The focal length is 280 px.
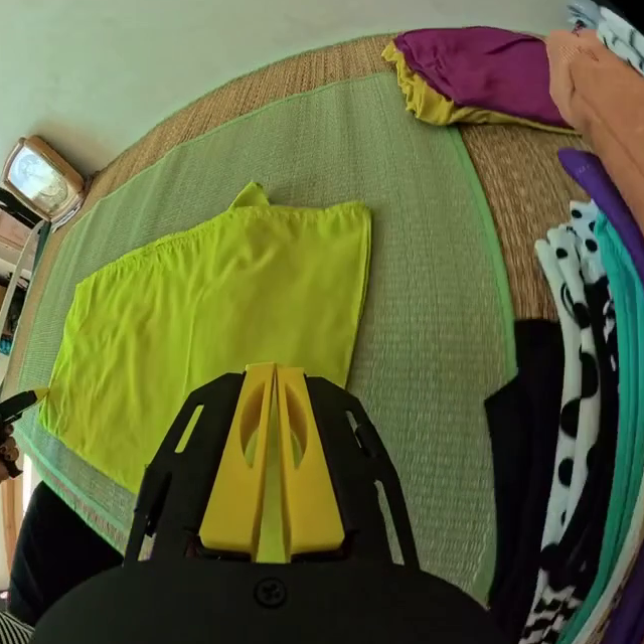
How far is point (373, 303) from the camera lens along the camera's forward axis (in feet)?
0.78

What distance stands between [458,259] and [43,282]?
1.19 metres

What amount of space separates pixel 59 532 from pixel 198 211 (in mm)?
619

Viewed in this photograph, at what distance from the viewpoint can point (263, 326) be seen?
0.25m

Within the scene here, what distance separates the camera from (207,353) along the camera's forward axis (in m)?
0.26

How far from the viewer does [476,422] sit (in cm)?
17.8

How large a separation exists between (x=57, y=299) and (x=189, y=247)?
0.57m

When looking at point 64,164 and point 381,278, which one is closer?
point 381,278

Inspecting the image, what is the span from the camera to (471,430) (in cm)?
17.7

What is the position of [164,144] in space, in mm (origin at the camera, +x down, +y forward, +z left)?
(-463, 574, 363)

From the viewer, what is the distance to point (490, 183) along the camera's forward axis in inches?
9.70

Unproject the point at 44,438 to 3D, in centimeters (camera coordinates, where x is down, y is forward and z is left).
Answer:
(21.7, 36.6, 57.1)

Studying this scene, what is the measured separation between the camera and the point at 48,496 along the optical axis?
11.69 inches

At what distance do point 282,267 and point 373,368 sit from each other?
4.98 inches

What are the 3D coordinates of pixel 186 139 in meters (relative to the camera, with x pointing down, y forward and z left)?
(-0.418, 0.521, 0.274)

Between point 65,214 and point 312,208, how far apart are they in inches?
44.37

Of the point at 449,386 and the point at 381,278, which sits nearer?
the point at 449,386

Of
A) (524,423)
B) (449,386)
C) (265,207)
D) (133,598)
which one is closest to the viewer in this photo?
(133,598)

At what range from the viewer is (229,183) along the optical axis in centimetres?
39.0

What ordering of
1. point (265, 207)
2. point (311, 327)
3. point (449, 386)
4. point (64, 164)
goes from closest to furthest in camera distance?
1. point (449, 386)
2. point (311, 327)
3. point (265, 207)
4. point (64, 164)

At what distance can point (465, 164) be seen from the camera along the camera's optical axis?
261 mm

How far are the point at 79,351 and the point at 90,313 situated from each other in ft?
0.25

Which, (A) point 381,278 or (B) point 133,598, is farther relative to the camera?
(A) point 381,278
